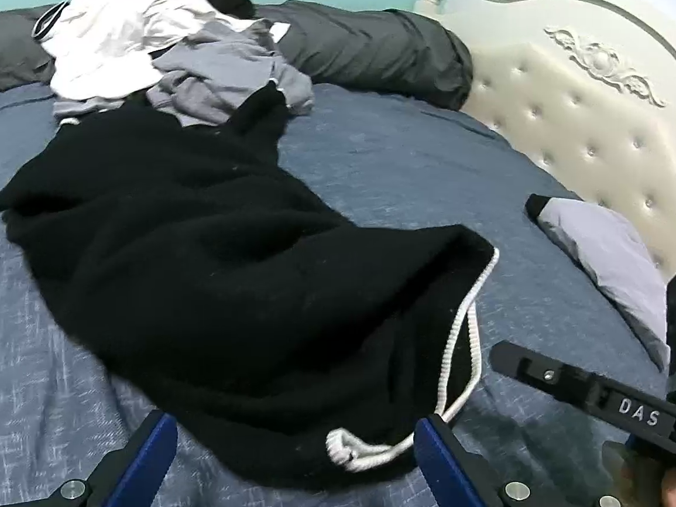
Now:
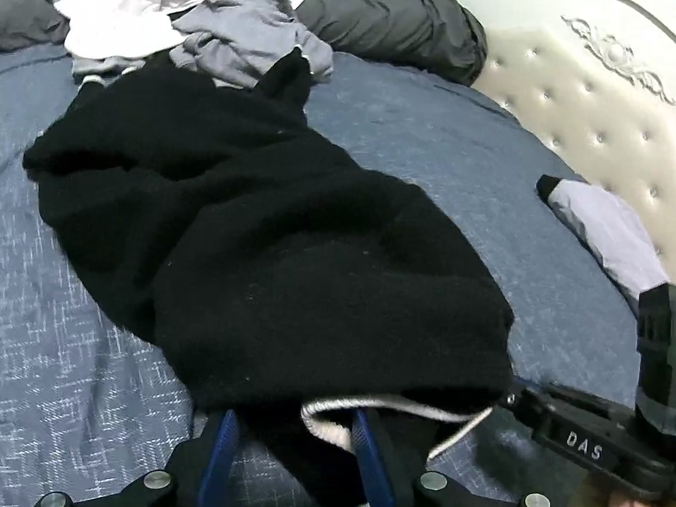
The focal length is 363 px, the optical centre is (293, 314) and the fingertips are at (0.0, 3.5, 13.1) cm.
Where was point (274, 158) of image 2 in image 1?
[223, 196]
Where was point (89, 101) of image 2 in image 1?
[56, 144]
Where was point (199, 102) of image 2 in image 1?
[160, 143]
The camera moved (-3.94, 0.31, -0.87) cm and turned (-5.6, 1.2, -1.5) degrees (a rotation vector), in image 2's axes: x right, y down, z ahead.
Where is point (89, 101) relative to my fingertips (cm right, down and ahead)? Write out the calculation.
Match in image 1: (56, 144)
Lens distortion: too large to triangulate
Depth by eye ~ 21.0 cm
Right of the camera ~ -15.6 cm
Down from the camera ~ -16.3 cm
Offset = (right, down, depth) - fingertips = (-15.6, -16.3, 21.0) - (0.0, 3.5, 13.1) = (-15.6, -19.8, 7.9) cm
Between the fingers? no
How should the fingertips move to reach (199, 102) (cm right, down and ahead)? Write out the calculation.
Match in image 1: (160, 143)
Lens distortion: too large to triangulate
Depth by eye ~ 24.1 cm
Right of the camera ~ -7.3 cm
Down from the camera ~ -16.5 cm
Offset = (right, down, depth) - fingertips = (-7.3, -16.5, 24.1) - (0.0, 3.5, 13.1) = (-7.3, -20.0, 11.0) cm
Between the fingers? no
